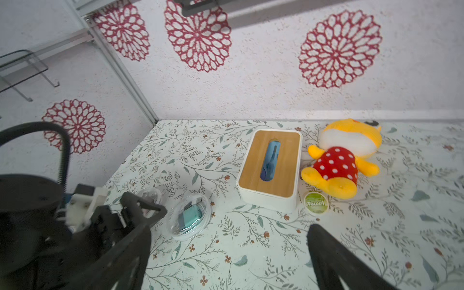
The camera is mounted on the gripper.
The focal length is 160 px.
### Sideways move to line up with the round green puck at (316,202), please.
Right: 177 mm.

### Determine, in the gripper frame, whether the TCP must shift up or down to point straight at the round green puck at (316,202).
Down.

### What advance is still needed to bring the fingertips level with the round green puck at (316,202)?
About 186 mm.

